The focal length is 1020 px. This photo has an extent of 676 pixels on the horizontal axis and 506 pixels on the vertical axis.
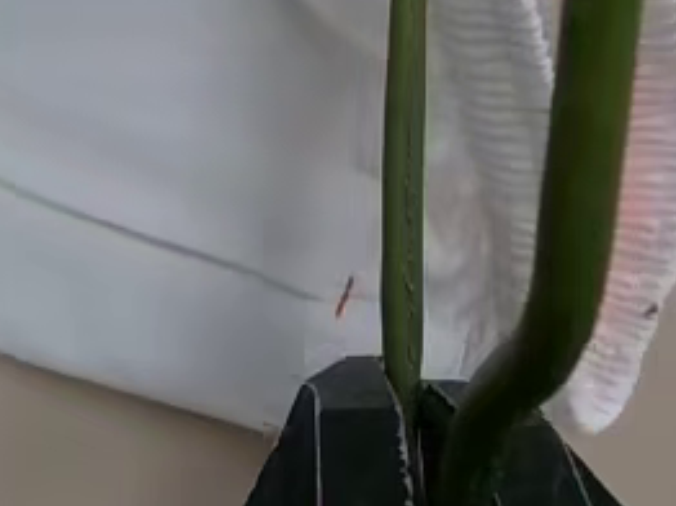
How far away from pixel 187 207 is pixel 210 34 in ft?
0.108

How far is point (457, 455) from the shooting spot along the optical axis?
0.068 metres

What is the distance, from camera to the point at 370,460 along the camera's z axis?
2.74 inches

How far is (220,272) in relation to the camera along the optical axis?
0.174 m

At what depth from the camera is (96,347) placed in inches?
6.49

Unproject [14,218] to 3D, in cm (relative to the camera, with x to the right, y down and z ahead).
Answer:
(-5.2, -0.5, 16.5)

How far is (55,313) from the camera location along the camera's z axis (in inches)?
6.44

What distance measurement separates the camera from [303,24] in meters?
0.191

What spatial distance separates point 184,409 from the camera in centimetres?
17.0

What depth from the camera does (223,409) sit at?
0.558 ft

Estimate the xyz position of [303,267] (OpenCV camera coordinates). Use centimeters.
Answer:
(-0.6, 0.3, 17.9)

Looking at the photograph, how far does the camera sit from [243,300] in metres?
0.174

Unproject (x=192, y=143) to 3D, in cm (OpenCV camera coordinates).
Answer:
(-2.5, -1.9, 17.8)
